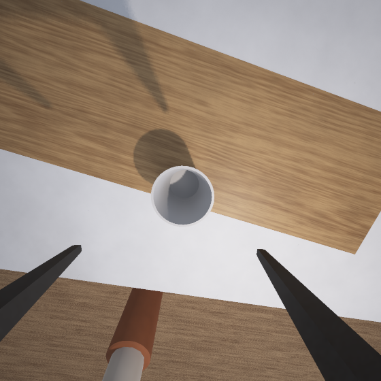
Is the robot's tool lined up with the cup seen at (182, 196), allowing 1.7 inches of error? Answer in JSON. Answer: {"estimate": true}
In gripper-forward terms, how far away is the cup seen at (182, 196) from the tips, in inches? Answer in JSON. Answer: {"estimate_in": 7.3}
